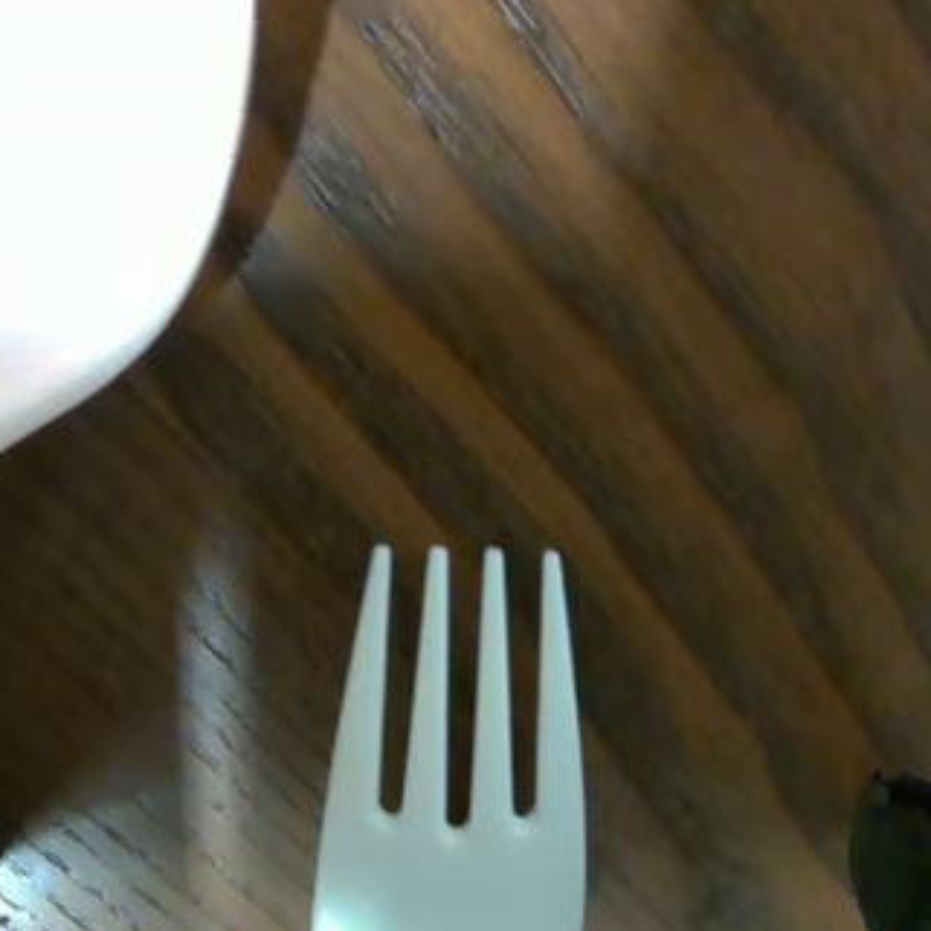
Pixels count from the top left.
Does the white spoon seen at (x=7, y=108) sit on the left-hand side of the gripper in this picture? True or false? true
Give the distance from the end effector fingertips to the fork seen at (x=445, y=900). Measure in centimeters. 0.8cm
